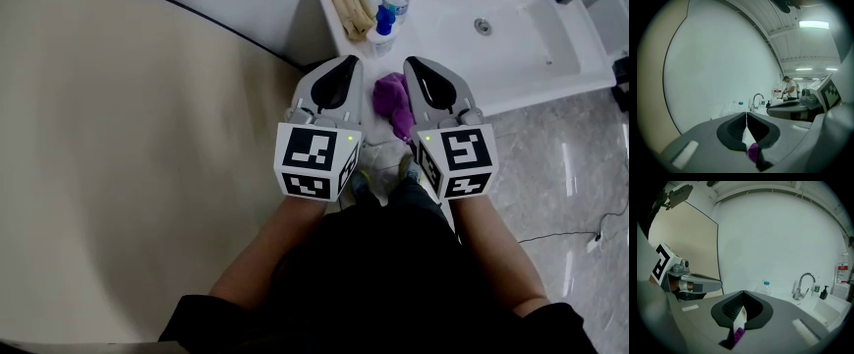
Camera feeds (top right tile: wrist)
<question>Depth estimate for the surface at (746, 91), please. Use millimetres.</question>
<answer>The surface at (746, 91) sits about 687 mm away.</answer>
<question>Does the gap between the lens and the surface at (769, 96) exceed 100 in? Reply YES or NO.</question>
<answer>NO</answer>
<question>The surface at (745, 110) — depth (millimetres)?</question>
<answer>Close to 661 mm.</answer>
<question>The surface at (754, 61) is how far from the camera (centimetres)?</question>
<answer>About 84 cm from the camera.</answer>
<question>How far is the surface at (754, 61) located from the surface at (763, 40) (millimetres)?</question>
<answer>My estimate is 1257 mm.</answer>
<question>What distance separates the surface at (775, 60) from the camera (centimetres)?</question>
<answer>Around 225 cm.</answer>
